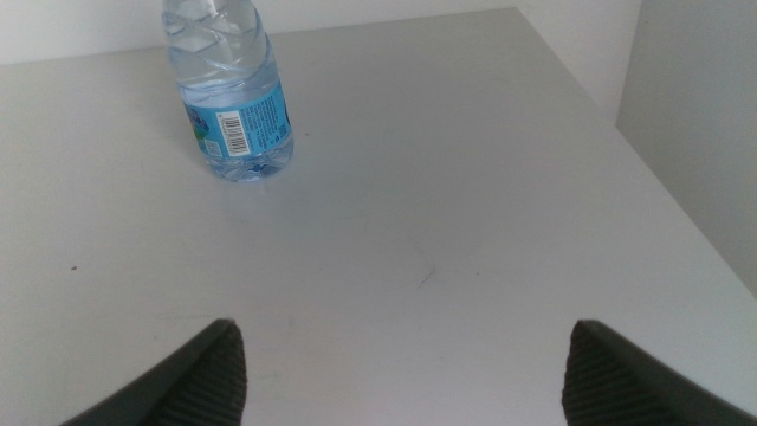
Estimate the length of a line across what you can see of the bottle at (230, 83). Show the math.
Actual size ≈ 6.4 cm
Edge pixels: (182, 97), (278, 71)
Size in pixels = √((278 - 182)² + (97 - 71)²) = 99 px
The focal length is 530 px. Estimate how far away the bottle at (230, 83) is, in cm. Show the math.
Distance from the camera = focal length × actual size / size in pixels = 530 × 6.4 / 99 = 34.3 cm
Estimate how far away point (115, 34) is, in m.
0.583
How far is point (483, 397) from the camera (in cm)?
23.6
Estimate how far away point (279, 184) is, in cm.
38.0
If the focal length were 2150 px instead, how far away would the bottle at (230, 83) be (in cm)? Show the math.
Distance from the camera = focal length × actual size / size in pixels = 2150 × 6.4 / 99 = 139.0 cm
